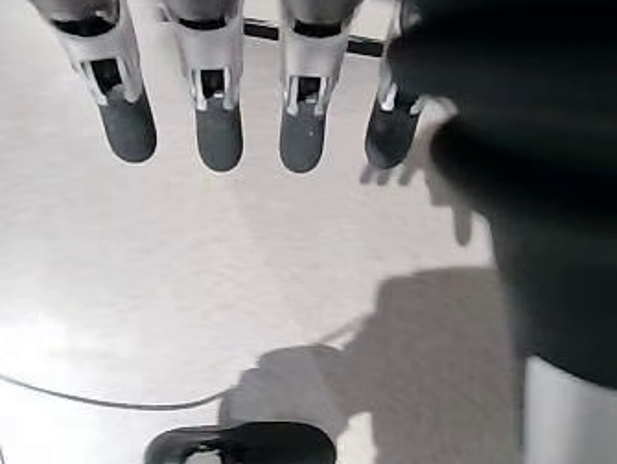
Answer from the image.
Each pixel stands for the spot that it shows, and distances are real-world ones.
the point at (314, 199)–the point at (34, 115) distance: 0.32m
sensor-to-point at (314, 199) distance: 0.66m
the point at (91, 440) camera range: 0.54m
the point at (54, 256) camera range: 0.57m
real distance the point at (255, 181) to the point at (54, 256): 0.23m
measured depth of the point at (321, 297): 0.63m
